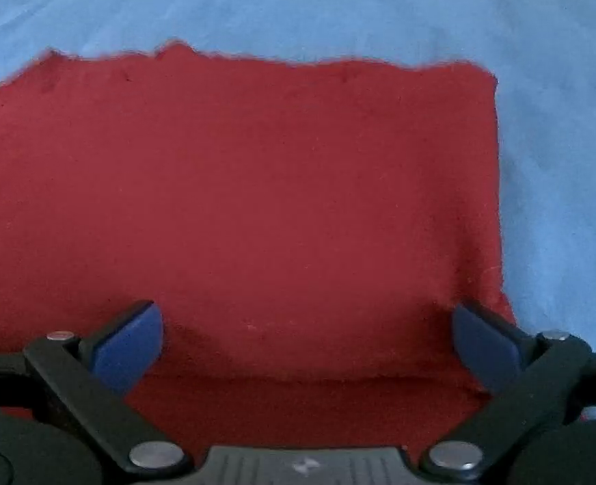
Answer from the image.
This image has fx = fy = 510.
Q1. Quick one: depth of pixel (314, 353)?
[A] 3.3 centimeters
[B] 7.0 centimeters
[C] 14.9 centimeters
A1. C

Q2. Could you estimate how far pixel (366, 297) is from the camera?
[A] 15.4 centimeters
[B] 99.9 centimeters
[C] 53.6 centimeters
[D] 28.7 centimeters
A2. A

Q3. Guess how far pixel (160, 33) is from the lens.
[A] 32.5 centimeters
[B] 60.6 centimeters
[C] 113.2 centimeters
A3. A

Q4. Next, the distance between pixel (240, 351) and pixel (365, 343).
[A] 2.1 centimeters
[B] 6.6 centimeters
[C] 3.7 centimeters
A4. C

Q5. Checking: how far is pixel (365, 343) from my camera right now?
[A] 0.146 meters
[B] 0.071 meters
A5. A

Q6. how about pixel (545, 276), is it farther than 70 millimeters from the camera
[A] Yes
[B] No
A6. A

